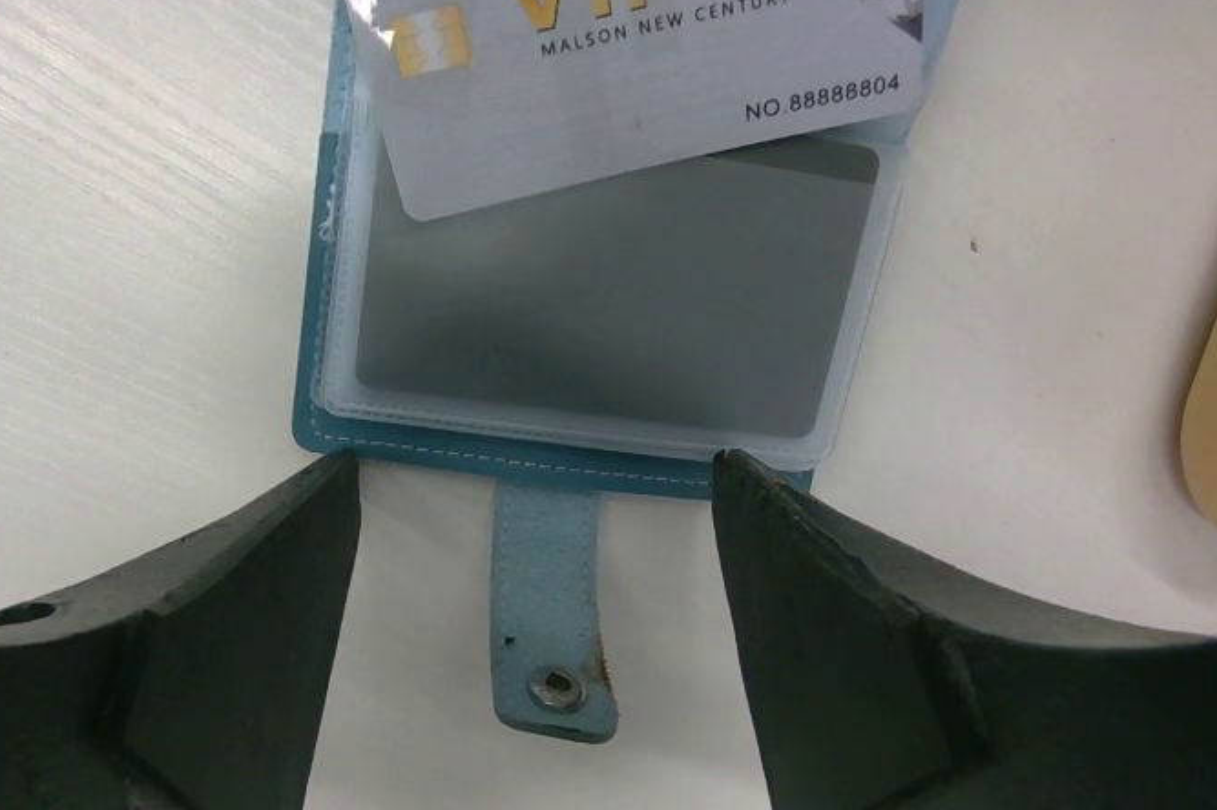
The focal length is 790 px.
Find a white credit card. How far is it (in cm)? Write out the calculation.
Pixel: (581, 57)
Endpoints: (365, 77), (920, 77)
Span in the image = 920 − 365 = 555 px
Real span ≈ 9.3 cm
Distance = focal length × real span ÷ span in the image = 790 × 9.3 ÷ 555 = 13.2 cm
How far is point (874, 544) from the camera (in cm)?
9.7
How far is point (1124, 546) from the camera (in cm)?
18.6
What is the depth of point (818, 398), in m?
0.149
